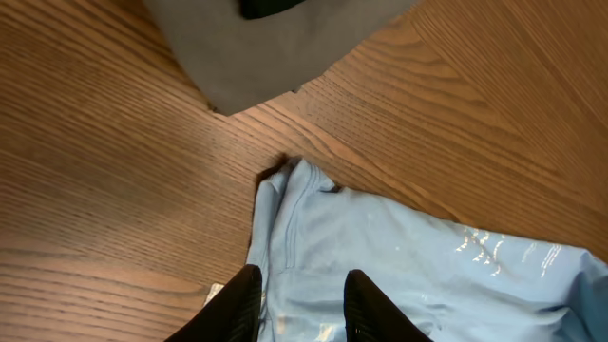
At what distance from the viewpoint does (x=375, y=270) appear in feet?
1.060

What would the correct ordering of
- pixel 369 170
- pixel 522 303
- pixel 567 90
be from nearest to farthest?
pixel 369 170, pixel 567 90, pixel 522 303

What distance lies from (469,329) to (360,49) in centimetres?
39.0

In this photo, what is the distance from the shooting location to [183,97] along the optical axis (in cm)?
21.9

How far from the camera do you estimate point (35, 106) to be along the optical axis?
0.188 meters

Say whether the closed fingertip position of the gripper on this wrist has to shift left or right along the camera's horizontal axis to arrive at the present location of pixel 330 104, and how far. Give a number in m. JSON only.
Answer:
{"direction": "right", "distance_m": 0.022}

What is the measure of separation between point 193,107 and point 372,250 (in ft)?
0.712

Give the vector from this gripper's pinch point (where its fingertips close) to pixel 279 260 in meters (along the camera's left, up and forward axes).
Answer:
(0.021, -0.045, 0.178)

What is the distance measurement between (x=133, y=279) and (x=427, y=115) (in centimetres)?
29.7

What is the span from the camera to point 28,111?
18.7 centimetres

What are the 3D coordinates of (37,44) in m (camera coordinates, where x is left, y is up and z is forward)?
(0.159, 0.076, 0.182)

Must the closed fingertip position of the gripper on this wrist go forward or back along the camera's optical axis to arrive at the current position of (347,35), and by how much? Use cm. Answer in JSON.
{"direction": "forward", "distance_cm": 10.1}

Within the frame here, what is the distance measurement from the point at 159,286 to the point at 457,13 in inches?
14.24

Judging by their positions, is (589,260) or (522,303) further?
(589,260)

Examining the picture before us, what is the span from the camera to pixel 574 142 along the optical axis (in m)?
0.418

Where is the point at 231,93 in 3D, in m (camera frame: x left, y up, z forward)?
(0.044, 0.047, 0.186)

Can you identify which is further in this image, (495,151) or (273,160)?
(495,151)

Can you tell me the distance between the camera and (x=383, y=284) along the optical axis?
332 millimetres

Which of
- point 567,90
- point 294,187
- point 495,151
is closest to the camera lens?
point 294,187

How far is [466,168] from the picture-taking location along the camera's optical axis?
13.59 inches

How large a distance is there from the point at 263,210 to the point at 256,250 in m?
0.035

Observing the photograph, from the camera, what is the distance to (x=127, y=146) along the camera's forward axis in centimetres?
21.2

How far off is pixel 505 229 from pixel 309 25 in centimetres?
37.1

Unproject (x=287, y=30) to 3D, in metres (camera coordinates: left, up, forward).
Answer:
(0.010, 0.081, 0.177)

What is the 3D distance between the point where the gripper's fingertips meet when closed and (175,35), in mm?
134

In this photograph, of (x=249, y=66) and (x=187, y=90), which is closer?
(x=249, y=66)

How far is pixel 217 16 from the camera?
156mm
